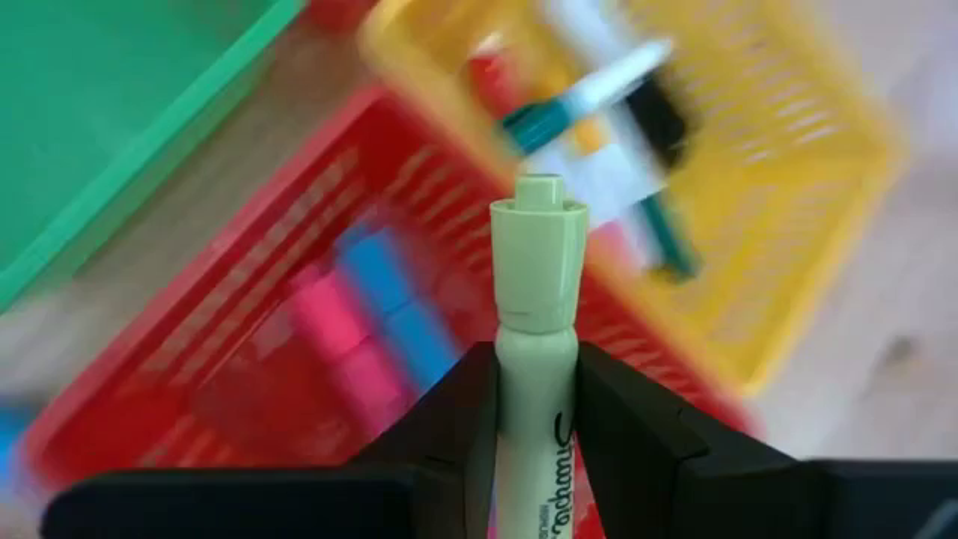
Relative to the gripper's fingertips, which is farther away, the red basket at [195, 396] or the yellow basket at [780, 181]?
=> yellow basket
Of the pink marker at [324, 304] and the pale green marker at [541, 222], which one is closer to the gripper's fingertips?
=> pale green marker
